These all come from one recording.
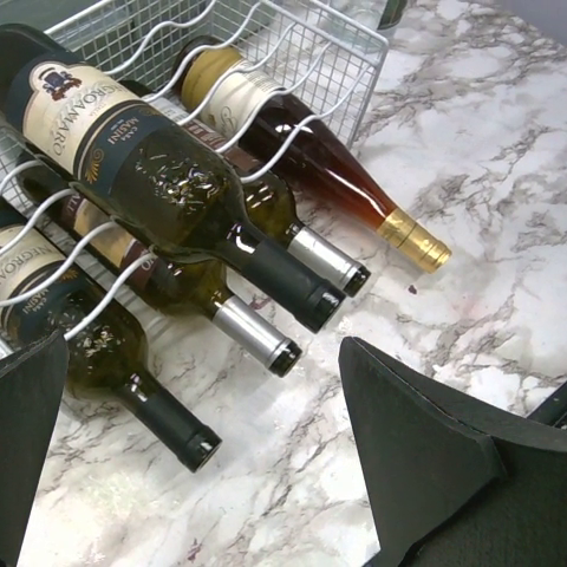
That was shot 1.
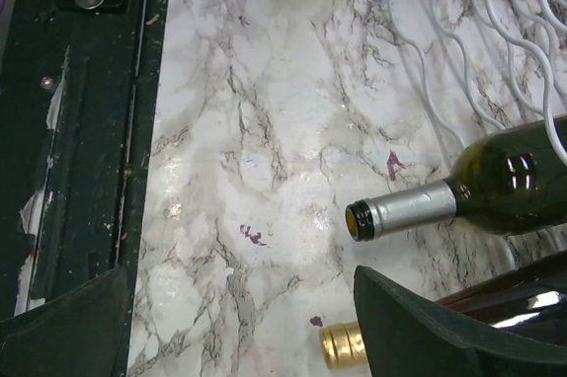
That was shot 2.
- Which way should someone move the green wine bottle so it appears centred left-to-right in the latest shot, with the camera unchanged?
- Left.
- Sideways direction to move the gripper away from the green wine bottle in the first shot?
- Right.
